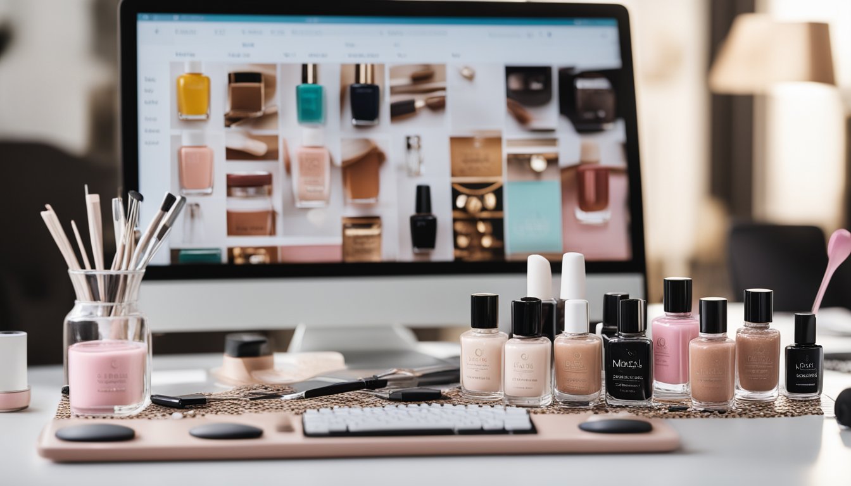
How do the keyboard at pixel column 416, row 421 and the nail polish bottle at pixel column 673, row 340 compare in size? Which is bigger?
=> the keyboard
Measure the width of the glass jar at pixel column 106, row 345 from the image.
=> 54 mm
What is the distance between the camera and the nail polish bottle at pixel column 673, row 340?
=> 811 mm
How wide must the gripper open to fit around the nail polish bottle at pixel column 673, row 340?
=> 29 mm
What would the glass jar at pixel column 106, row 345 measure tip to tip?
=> 93 mm
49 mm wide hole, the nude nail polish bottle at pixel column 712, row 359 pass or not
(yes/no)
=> yes
